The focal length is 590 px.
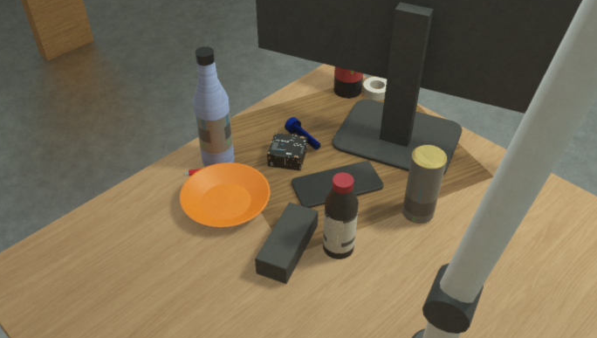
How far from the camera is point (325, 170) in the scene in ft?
3.471

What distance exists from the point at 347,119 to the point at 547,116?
0.707 metres

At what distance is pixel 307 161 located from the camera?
108.9 centimetres

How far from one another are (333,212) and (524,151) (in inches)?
15.35

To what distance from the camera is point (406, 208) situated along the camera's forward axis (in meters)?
0.966

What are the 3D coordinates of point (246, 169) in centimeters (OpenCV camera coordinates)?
(-9.2, 0.0, 104.3)

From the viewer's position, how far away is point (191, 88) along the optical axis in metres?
2.776

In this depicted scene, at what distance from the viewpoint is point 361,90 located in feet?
4.080

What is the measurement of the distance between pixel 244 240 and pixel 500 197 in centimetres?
50.2

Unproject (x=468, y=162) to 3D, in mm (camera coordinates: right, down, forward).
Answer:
(314, -13, 1087)

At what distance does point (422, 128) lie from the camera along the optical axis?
3.745 feet

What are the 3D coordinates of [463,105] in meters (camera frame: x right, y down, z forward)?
(0.748, -0.290, 2.678)

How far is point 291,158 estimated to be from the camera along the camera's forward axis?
105.2 centimetres

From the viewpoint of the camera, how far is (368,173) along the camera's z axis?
105.3 centimetres

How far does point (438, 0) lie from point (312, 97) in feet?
1.250

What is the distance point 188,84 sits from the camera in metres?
2.802

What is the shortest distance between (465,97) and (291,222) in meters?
0.373

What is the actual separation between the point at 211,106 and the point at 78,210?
291mm
